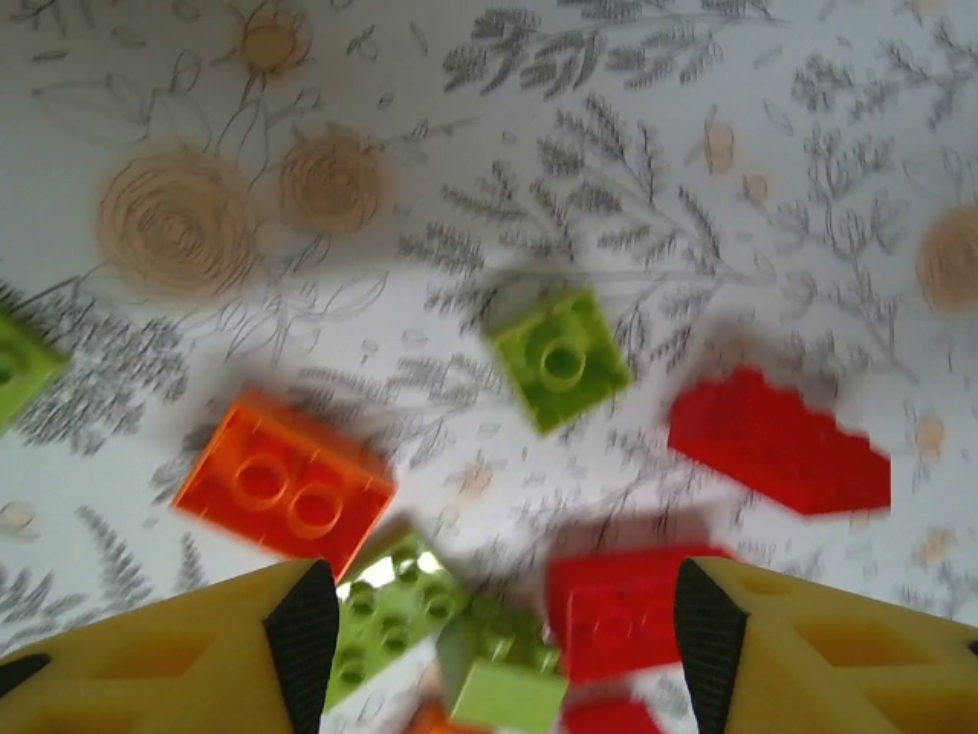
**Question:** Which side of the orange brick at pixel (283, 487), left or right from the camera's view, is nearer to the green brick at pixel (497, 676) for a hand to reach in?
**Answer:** right

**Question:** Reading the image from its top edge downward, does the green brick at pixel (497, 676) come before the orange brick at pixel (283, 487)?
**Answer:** no

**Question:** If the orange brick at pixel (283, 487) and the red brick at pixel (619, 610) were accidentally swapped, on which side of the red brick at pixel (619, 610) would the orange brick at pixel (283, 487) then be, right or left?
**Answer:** right

